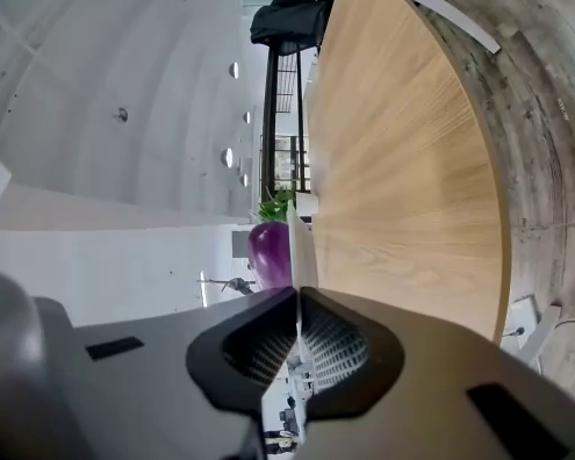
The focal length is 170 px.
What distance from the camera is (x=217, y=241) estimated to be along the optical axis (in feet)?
18.21

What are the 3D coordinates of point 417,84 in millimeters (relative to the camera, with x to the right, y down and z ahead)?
(166, -181, 144)

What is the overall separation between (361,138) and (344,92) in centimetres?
18.5

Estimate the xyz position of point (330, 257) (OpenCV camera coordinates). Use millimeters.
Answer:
(147, 96, 599)

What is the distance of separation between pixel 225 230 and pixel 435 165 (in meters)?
5.60

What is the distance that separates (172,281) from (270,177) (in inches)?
175.66

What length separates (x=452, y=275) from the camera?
142 mm

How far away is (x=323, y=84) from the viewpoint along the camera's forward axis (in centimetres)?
54.6

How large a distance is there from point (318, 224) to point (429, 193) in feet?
1.92

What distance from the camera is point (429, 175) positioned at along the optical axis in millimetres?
165

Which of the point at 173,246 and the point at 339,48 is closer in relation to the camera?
the point at 339,48

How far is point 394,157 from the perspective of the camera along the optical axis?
0.744ft

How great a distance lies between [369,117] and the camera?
0.911 ft

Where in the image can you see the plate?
(301, 245)

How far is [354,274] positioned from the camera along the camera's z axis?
0.40 metres

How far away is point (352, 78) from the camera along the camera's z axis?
0.32 meters

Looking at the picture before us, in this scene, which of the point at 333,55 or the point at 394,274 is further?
the point at 333,55

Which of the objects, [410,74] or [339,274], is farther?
[339,274]

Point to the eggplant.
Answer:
[270, 252]
